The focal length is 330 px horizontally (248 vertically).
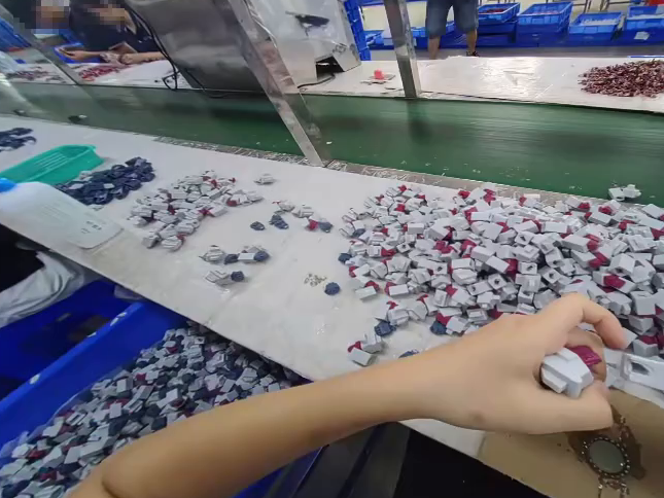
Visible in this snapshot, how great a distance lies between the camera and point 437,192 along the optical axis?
20.01 inches

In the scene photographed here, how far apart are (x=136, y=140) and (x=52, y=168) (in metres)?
0.248

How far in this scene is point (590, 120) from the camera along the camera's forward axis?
55.0 cm

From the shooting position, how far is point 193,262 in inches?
24.30

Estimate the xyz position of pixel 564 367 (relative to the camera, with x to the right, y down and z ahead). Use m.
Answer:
(0.110, 0.076, 0.144)

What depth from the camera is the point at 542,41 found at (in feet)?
7.660

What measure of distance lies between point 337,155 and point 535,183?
1.439 feet

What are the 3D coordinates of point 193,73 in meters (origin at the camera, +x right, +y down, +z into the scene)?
(-0.528, -0.909, 1.324)

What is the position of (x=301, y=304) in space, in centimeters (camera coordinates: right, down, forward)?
(-3.4, 9.5, 47.5)

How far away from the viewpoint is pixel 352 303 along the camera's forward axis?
1.456ft

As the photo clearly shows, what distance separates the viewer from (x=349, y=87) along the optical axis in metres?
1.019

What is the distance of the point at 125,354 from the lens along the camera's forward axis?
2.590ft

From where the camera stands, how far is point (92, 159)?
1029mm

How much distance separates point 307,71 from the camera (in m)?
1.101

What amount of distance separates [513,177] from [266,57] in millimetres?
471
